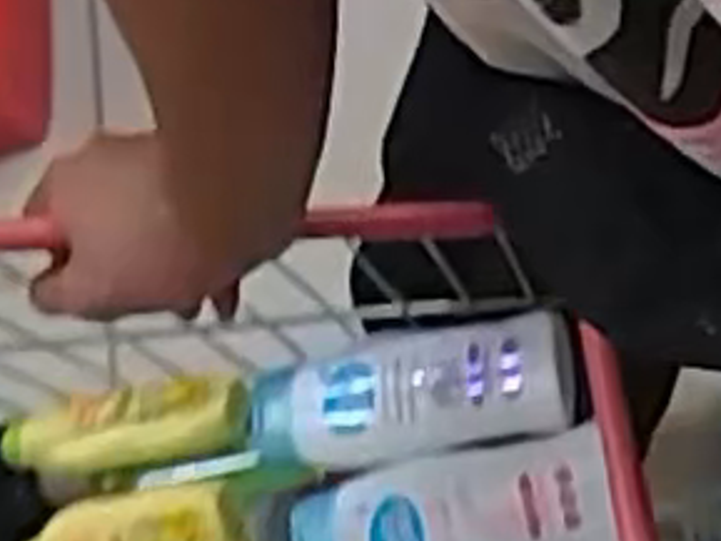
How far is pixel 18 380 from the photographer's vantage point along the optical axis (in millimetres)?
892

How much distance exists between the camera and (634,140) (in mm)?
511

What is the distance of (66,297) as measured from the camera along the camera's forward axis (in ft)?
2.292

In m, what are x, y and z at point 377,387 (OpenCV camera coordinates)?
(0.010, 0.060, 0.845)

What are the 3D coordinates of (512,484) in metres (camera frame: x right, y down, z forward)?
(0.076, 0.107, 0.808)

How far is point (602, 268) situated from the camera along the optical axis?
516 mm

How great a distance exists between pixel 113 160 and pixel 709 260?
0.277 m

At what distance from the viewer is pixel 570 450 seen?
0.800 meters

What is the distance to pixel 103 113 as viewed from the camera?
5.729ft

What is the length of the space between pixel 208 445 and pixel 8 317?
132 millimetres

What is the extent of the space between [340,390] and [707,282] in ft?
1.225

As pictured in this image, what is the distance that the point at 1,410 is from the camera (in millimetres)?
942

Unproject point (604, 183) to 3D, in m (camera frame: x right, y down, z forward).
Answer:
(0.079, -0.028, 0.518)

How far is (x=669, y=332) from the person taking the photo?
50.2 cm

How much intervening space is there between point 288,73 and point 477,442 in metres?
0.309

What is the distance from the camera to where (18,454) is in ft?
3.074
